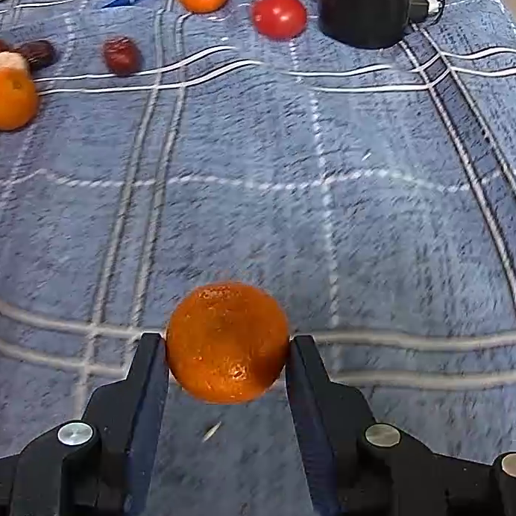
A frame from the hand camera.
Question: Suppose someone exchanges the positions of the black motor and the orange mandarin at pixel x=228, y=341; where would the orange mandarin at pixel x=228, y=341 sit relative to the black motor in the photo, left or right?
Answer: right

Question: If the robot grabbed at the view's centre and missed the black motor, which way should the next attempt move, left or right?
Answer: right

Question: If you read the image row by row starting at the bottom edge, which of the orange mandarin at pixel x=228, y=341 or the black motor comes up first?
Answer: the orange mandarin

